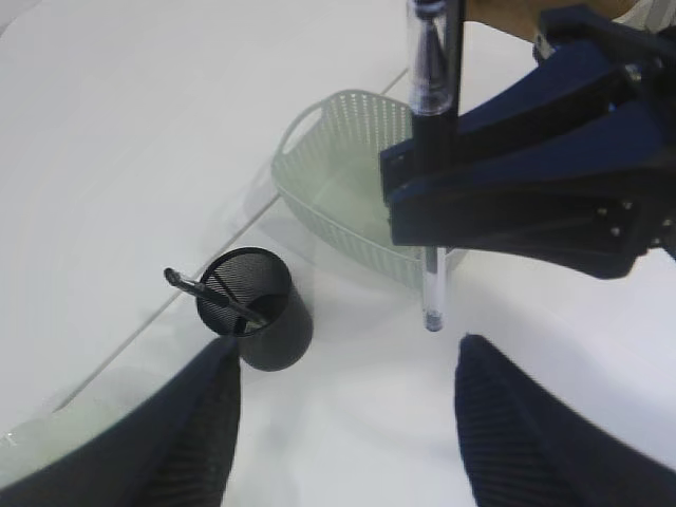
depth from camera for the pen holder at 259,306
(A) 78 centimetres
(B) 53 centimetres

B

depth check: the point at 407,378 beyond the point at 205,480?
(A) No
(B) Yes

B

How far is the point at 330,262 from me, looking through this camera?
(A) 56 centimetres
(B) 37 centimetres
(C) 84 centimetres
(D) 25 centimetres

A

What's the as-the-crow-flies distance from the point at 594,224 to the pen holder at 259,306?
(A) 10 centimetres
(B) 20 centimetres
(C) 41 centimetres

C

